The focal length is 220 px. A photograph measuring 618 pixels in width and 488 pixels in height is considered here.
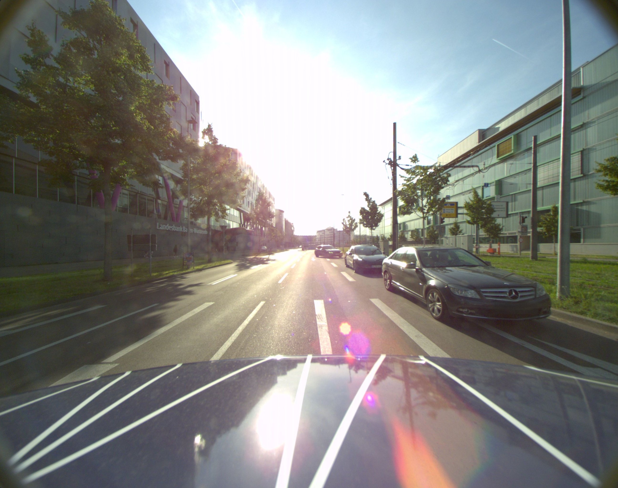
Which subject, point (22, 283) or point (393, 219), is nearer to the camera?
point (22, 283)

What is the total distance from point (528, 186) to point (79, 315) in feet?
183

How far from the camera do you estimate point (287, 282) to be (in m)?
9.73

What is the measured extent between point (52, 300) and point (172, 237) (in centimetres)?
2680

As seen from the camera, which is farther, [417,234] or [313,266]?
[417,234]

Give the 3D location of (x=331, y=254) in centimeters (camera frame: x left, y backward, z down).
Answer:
(-232, -2403, 87)

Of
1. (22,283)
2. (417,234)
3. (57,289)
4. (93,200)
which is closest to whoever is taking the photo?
(57,289)

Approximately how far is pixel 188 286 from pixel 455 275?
9763 millimetres

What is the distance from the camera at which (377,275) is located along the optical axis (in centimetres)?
1098

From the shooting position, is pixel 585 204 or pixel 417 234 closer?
pixel 585 204

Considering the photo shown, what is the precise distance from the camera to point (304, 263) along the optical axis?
19.3 metres

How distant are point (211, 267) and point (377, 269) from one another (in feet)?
41.0

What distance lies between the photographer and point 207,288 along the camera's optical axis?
8788mm

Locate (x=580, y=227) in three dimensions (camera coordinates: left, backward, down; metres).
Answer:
(-37.96, -30.42, -2.66)

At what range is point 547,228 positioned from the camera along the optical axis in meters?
29.1

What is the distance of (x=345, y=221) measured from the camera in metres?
33.5

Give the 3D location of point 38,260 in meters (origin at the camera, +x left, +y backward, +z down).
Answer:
(19.76, -15.79, 1.03)

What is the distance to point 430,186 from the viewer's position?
1125 centimetres

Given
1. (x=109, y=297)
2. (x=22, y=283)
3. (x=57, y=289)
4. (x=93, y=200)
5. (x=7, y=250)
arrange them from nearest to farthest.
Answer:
1. (x=109, y=297)
2. (x=57, y=289)
3. (x=22, y=283)
4. (x=7, y=250)
5. (x=93, y=200)

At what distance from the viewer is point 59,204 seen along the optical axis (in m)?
17.1

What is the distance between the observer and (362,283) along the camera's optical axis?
883cm

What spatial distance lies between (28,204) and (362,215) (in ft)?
84.9

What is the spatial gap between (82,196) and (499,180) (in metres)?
64.4
